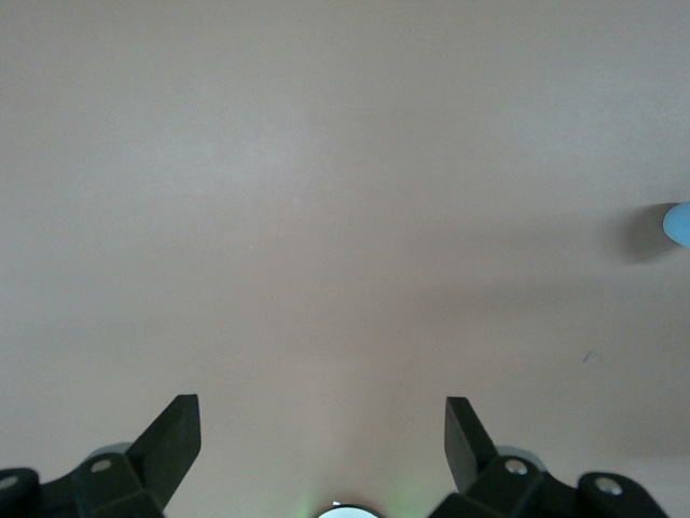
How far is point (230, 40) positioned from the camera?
56.8 centimetres

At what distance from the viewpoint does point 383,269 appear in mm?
614

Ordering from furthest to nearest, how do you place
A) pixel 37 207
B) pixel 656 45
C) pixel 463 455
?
pixel 37 207 → pixel 656 45 → pixel 463 455

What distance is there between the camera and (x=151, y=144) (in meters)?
0.599

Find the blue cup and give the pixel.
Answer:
[677, 223]

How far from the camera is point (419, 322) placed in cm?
62.5

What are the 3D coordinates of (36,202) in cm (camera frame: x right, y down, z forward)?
(-47.0, -9.2, 62.3)

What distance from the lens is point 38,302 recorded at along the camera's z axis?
2.139 feet

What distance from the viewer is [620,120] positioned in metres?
0.560

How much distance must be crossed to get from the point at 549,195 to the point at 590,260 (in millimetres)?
113

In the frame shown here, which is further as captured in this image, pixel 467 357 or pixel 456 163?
pixel 467 357

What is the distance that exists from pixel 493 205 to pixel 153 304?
20.81 inches

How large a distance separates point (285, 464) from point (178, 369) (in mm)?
232

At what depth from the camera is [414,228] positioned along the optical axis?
0.601 meters

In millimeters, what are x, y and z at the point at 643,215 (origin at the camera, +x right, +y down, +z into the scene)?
(414, -68, 581)

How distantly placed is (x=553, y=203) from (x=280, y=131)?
0.397 metres

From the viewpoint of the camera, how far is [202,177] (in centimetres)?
60.4
